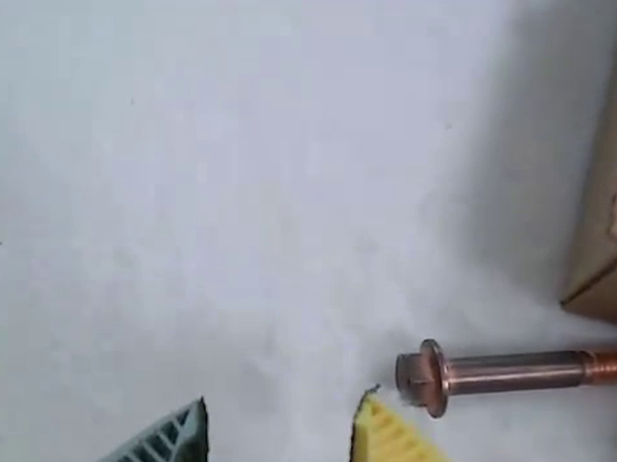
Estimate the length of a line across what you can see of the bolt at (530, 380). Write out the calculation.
Actual size ≈ 6.3 cm
Endpoints: (394, 377), (616, 383)
Size in the image = √((616 − 394)² + (383 − 377)²) = 222 px
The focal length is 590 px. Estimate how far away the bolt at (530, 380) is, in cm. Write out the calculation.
Distance from the camera = focal length × actual size / size in the image = 590 × 6.3 / 222 = 16.7 cm
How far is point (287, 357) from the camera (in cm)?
19.1
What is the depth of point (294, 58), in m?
0.223
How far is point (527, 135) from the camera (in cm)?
21.0
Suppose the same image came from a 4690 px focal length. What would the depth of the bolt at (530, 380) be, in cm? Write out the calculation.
Distance from the camera = focal length × actual size / size in the image = 4690 × 6.3 / 222 = 133.1 cm
